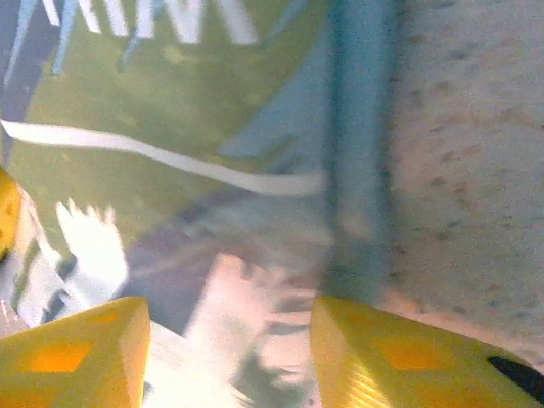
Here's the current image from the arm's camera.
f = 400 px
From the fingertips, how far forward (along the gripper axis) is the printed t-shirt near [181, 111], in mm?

20 mm.

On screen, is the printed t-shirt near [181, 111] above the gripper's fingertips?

Yes.

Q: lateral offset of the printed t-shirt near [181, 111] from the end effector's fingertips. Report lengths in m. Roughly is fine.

0.01 m to the left.

